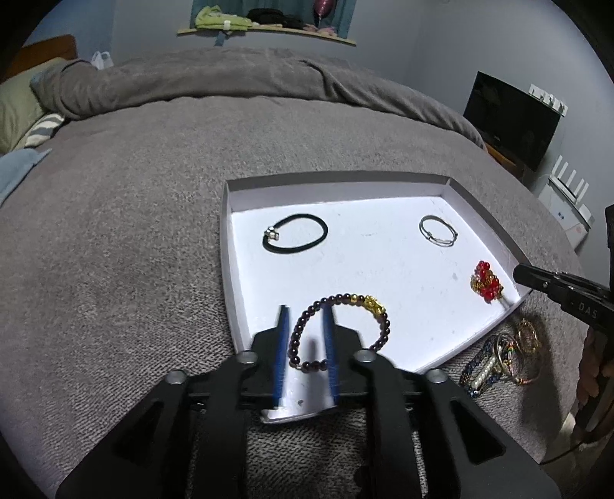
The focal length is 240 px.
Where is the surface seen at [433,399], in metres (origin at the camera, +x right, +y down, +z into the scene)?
(0.039, 0.045, 0.055)

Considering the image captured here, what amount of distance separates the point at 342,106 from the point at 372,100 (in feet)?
0.437

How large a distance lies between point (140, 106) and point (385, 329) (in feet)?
2.528

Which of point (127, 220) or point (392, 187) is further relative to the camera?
point (392, 187)

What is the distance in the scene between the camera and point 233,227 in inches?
7.95

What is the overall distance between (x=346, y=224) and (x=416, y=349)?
130 mm

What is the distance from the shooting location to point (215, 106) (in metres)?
0.453

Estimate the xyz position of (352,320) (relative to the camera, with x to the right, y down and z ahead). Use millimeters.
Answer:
(31, 46, 155)

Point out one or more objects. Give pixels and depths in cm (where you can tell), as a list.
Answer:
- dark bead bracelet [315, 307]
- grey bed [134, 238]: 17.4 cm
- white tray [230, 246]

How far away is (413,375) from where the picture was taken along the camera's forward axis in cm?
7.1

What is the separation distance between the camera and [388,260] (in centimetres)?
19.9

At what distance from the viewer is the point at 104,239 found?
0.167 metres

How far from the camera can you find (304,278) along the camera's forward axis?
0.577 ft

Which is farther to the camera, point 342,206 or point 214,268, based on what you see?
point 342,206

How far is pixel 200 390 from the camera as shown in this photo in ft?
0.216

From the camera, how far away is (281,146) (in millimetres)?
330

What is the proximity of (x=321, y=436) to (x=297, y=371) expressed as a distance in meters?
0.042

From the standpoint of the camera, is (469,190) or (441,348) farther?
(469,190)
